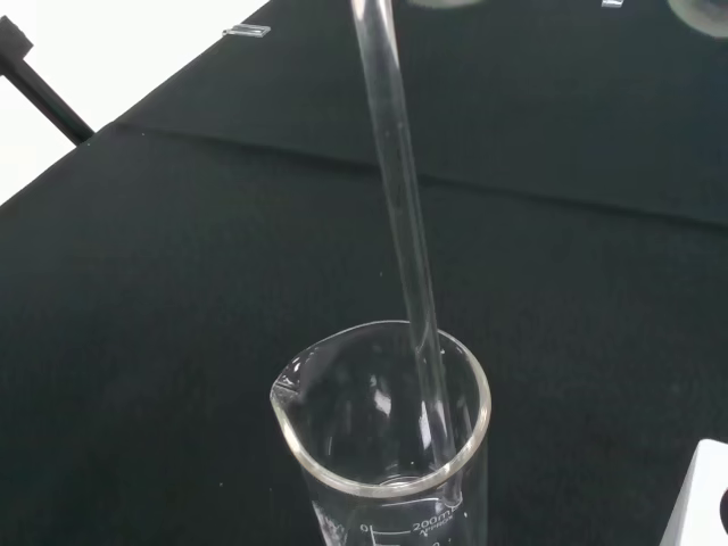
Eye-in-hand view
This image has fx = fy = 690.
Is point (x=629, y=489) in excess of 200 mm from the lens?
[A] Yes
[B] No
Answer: A
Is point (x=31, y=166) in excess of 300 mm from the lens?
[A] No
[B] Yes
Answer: B
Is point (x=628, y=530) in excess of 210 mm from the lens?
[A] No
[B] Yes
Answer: B
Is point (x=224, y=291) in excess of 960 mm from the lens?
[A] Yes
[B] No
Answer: B
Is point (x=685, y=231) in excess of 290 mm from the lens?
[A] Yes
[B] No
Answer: A
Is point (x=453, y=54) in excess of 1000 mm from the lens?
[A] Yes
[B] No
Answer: B
